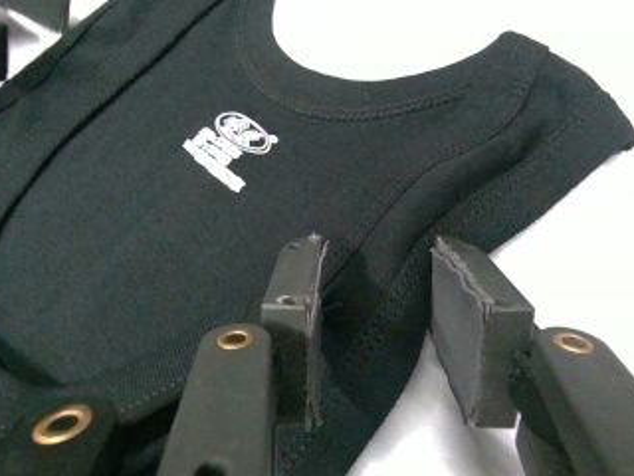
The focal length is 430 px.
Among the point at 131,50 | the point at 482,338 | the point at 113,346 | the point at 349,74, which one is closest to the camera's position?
the point at 482,338

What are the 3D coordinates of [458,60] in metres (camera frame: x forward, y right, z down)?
(0.137, 0.046, -0.057)

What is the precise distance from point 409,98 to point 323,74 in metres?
0.032

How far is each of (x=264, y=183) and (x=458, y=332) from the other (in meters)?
0.079

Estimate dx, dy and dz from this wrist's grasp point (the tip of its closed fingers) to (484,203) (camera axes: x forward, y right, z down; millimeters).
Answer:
(5, 33, -18)

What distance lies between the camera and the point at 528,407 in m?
0.065

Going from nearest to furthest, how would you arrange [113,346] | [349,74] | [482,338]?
1. [482,338]
2. [113,346]
3. [349,74]

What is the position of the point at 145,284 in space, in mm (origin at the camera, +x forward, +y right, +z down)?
(131, -51, 14)

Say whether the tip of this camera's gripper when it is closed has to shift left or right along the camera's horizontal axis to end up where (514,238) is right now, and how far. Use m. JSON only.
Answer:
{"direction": "right", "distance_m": 0.038}

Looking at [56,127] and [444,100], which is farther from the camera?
[56,127]

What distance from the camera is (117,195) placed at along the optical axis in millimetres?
149

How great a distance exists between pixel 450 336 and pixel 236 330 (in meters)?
0.042

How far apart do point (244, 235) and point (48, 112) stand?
10.7 cm

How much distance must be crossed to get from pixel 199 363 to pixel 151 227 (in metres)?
0.087

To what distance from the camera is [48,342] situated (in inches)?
5.12

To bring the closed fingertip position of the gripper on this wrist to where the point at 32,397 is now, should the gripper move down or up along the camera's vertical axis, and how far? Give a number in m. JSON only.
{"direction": "down", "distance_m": 0.029}

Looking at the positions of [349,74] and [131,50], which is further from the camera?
[131,50]

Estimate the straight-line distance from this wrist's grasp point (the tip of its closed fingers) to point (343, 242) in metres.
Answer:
0.013

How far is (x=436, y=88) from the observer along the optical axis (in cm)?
13.5

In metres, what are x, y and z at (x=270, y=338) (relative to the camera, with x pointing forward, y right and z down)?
(0.069, -0.007, 0.016)

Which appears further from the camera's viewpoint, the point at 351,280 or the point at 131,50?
the point at 131,50

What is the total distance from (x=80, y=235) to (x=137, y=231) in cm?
2.2

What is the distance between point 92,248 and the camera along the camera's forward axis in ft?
0.465

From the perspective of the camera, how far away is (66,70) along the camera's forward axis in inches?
7.16

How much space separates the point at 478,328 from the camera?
7.0cm

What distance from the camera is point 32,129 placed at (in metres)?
0.171

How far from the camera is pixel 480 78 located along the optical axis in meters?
0.132
